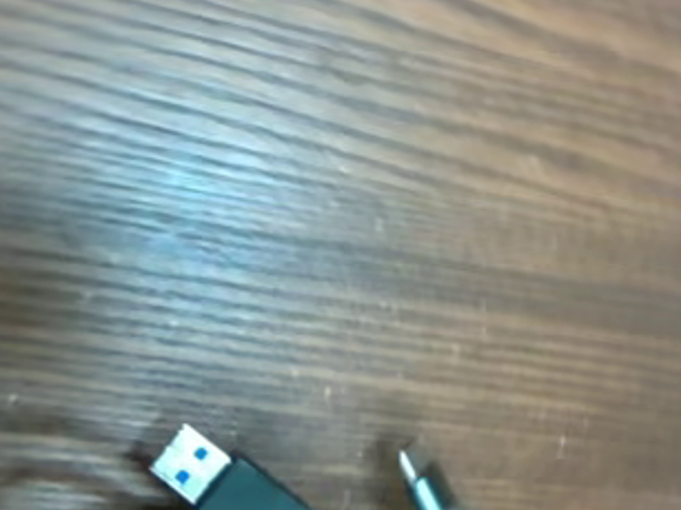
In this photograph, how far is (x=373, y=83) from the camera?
183mm

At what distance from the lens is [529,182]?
199 mm

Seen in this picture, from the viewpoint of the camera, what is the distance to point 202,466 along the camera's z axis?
0.533 feet

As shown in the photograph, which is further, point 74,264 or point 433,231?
point 433,231

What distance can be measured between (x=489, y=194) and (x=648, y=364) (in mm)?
70

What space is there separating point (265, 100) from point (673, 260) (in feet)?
0.415

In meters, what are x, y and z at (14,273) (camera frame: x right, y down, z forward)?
(-0.071, 0.004, 0.151)

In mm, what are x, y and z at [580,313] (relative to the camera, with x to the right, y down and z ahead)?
(65, 16, 203)

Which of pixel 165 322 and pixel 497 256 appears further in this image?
pixel 497 256

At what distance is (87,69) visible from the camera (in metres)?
0.158

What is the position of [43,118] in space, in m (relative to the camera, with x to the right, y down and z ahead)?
(-0.065, -0.030, 0.154)

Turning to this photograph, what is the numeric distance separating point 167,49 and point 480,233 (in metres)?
0.090

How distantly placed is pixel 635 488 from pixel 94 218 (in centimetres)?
16.6

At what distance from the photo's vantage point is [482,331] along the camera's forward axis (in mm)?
192

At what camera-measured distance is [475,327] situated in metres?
0.191

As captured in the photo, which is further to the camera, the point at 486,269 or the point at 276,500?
the point at 486,269

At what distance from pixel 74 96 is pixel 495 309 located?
4.60 inches

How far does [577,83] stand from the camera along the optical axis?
206 mm

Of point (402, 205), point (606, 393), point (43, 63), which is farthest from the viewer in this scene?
point (606, 393)

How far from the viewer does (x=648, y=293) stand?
8.34 inches

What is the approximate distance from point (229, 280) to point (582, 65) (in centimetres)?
11.4

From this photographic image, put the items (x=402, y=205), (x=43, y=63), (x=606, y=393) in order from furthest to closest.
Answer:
(x=606, y=393)
(x=402, y=205)
(x=43, y=63)

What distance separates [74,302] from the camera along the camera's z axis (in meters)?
0.155
